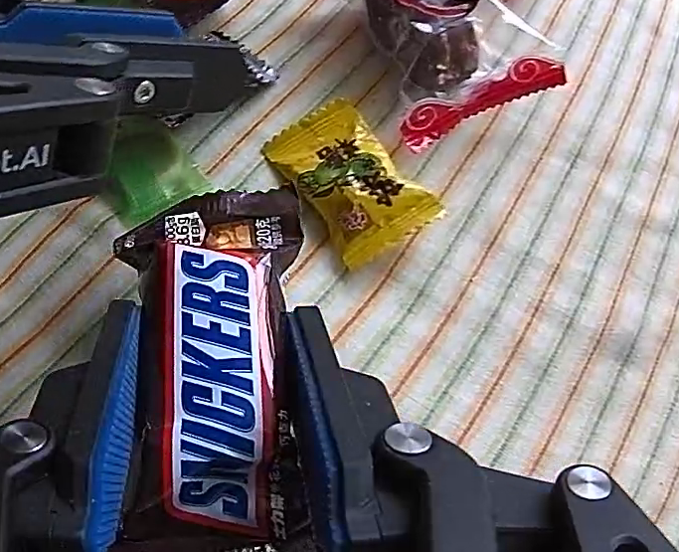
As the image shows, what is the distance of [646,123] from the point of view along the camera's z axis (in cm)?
18.0

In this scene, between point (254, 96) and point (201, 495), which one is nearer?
point (201, 495)

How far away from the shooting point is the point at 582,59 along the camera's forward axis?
0.628ft

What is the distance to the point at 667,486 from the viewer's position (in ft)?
0.427

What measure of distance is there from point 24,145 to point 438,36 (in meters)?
0.119

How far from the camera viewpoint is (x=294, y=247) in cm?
12.9

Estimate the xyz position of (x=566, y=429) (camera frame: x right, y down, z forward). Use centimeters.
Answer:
(5.5, 3.8, 13.7)

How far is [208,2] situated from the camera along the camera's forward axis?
180 mm

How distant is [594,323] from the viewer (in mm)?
150

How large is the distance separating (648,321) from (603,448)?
0.036 metres

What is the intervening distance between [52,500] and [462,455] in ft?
0.184

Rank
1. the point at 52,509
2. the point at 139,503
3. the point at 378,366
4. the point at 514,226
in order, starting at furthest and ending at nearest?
the point at 514,226
the point at 378,366
the point at 139,503
the point at 52,509

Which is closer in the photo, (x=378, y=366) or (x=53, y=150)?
(x=53, y=150)

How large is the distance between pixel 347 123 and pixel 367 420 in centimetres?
9.9

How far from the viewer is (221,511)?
0.094m

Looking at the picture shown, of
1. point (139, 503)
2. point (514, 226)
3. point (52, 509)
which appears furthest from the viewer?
point (514, 226)

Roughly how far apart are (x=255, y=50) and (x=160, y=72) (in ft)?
0.225

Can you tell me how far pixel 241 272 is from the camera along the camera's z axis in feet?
0.387

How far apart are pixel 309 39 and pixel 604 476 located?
161mm

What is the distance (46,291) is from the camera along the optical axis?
0.471 feet

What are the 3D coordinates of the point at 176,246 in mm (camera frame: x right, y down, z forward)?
(-32, -6, 118)

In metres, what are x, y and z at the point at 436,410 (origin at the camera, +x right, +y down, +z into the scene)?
(0.023, 0.031, 0.138)
